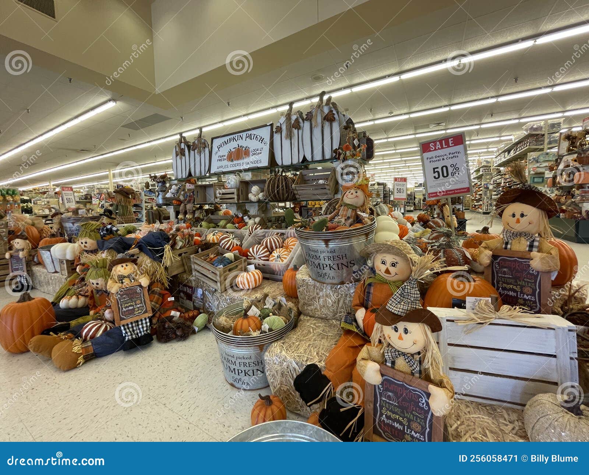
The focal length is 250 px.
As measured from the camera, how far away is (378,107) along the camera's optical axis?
7.91 meters

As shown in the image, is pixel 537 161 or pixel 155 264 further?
pixel 537 161

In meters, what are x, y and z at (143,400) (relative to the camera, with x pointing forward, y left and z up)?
(1.59, 0.97, -1.05)

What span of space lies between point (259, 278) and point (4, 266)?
4.70m

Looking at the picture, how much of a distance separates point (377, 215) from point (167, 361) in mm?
2203

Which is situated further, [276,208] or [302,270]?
[276,208]

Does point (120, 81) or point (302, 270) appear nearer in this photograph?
point (302, 270)

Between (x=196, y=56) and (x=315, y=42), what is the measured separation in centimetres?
224

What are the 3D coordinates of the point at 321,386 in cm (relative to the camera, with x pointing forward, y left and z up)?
(121, -13, -72)

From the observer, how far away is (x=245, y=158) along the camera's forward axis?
334 centimetres

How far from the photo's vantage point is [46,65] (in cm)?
405

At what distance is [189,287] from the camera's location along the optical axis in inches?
108

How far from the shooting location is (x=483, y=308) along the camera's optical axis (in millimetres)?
1039

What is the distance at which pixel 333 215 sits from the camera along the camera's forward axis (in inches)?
72.1

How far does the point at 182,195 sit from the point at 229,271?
2399 millimetres

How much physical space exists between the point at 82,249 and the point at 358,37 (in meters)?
4.82

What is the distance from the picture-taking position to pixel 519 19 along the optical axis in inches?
160

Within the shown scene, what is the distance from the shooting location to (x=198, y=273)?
2.52m

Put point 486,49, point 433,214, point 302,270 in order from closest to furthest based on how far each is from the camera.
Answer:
point 302,270 < point 433,214 < point 486,49

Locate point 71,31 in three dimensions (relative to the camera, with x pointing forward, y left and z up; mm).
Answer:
(3885, 3488, 3223)

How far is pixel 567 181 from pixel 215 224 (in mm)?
7286

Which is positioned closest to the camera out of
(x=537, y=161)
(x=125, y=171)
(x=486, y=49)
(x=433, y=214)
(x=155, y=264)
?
(x=155, y=264)

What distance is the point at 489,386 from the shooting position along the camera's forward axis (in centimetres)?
106
